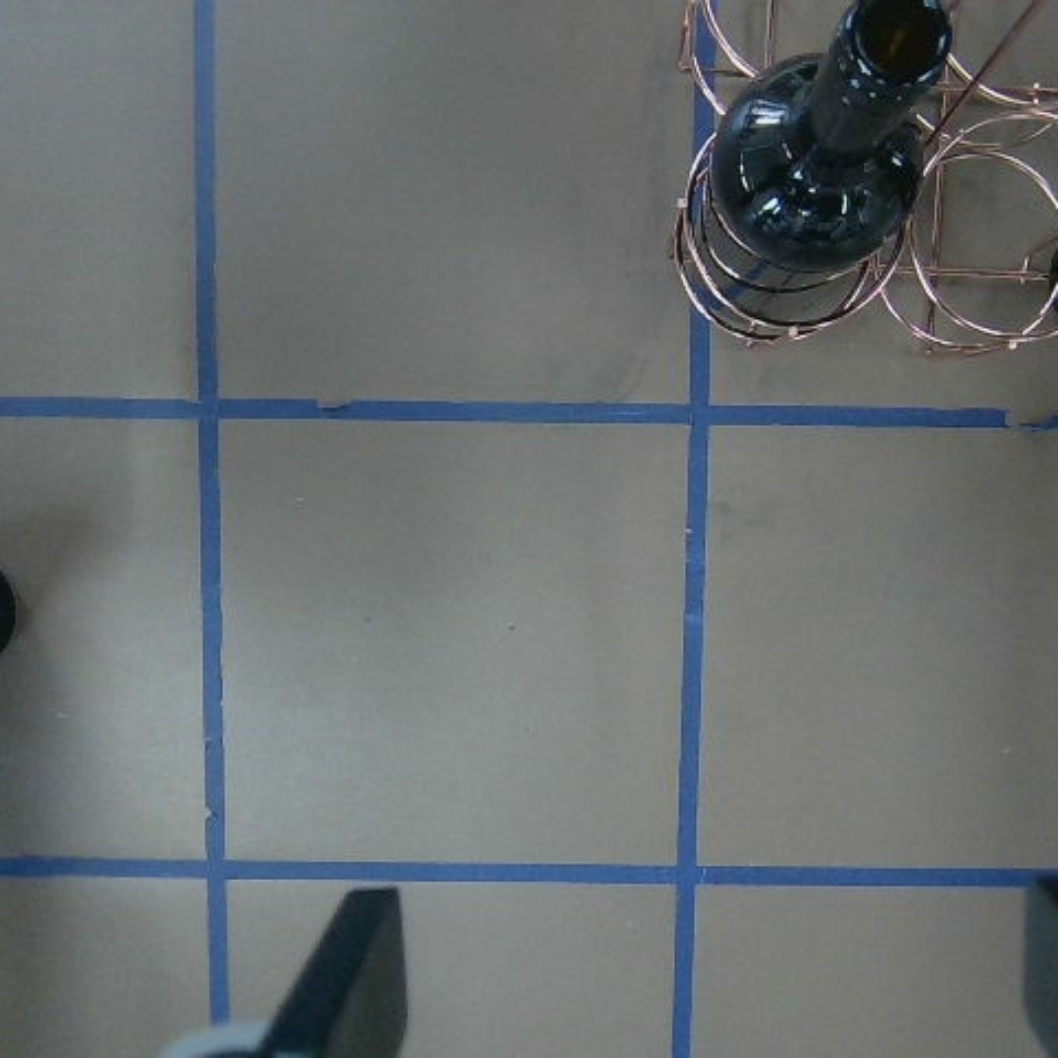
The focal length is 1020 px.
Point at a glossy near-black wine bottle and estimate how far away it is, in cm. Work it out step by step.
Position in the image: (814, 166)
Edge pixels: (719, 130), (919, 174)
Apparent size = sqrt((919 - 719)^2 + (174 - 130)^2) = 205 px
Physical size: about 6.9 cm
Distance from the camera = focal length * physical size / apparent size = 1020 * 6.9 / 205 = 34.3 cm
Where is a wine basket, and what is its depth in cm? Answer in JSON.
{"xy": [970, 281], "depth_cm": 50.3}
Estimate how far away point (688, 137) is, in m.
0.50
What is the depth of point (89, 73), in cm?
49.0
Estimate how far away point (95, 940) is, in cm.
53.3
